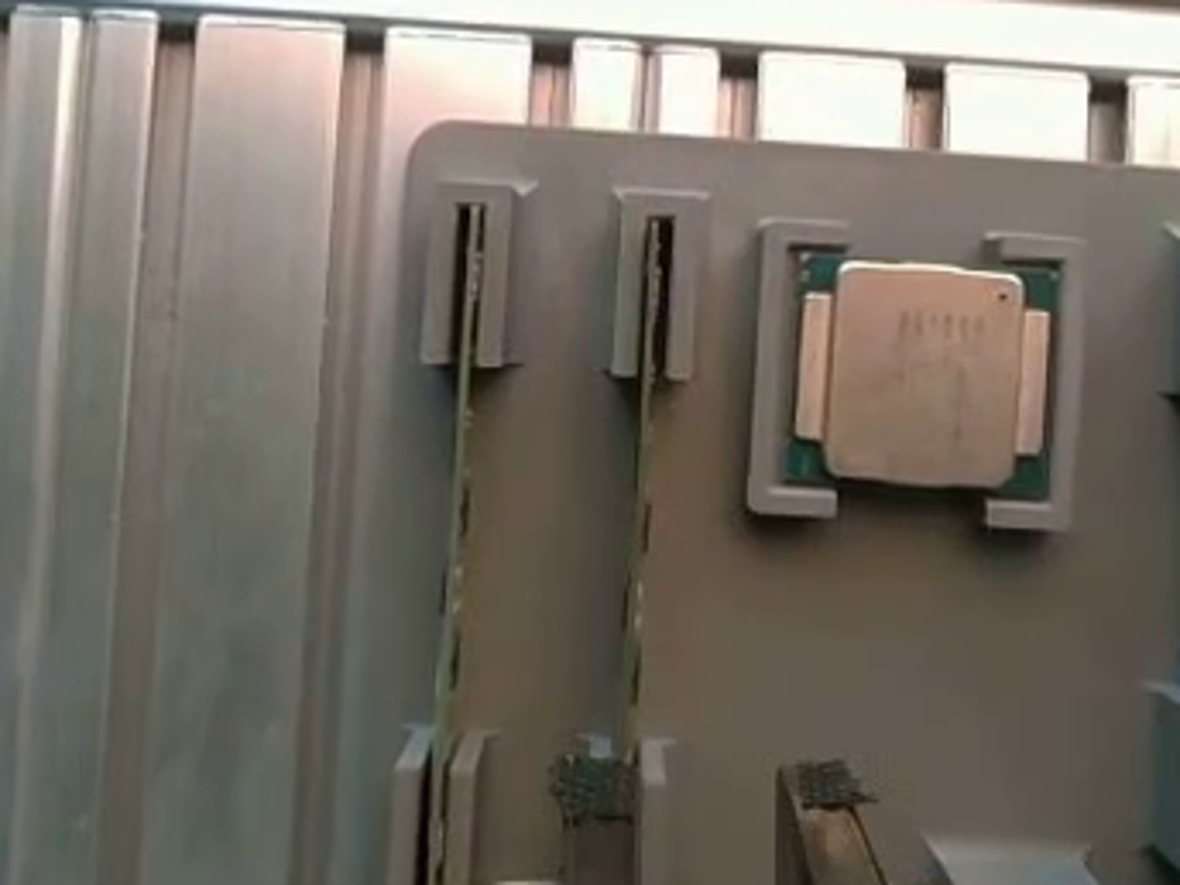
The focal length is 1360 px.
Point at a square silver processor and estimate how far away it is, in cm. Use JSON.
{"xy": [927, 341], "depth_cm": 26.5}
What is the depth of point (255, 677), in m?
0.28
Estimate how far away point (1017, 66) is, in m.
0.29
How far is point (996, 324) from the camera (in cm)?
26.6
